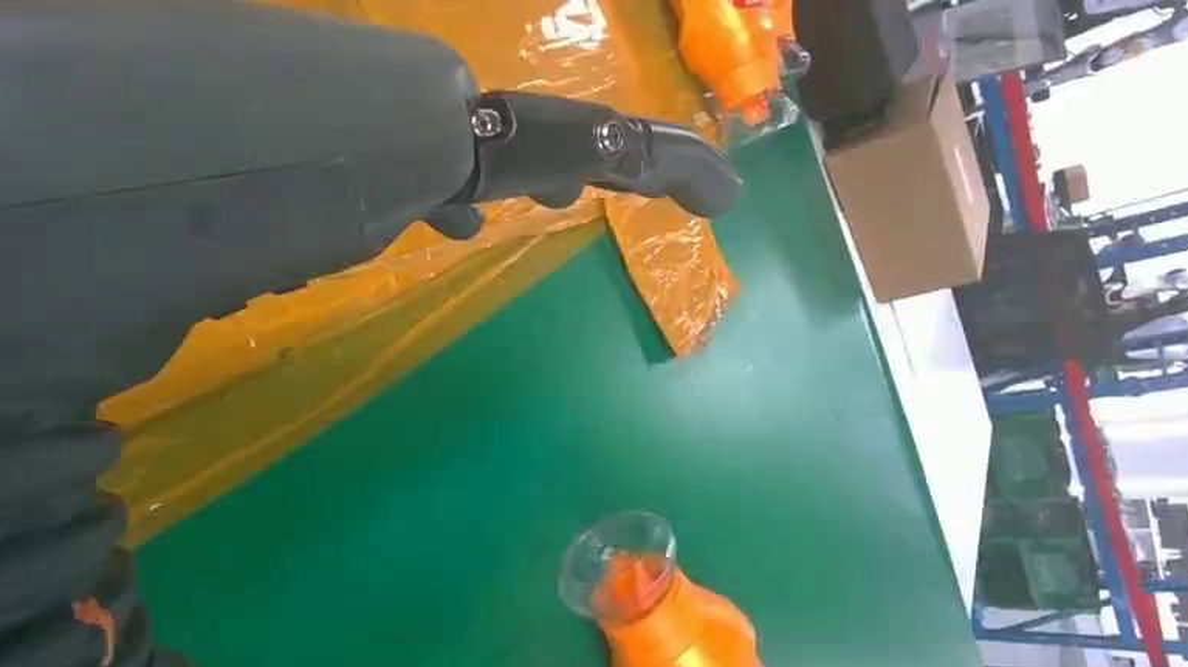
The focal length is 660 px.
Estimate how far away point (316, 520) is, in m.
0.24
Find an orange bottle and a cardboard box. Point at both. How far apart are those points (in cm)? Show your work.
Orange bottle: at (727, 30), depth ~ 50.0 cm
Cardboard box: at (905, 171), depth ~ 74.3 cm
Offset in the image plane ~ 25.4 cm
Depth offset = 74.3 - 50.0 = 24.3 cm
Total distance = sqrt(offset in the image plane**2 + depth offset**2) = sqrt(25.4**2 + 24.3**2) = 35.2 cm
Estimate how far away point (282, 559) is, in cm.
23.1
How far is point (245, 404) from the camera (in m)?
0.23
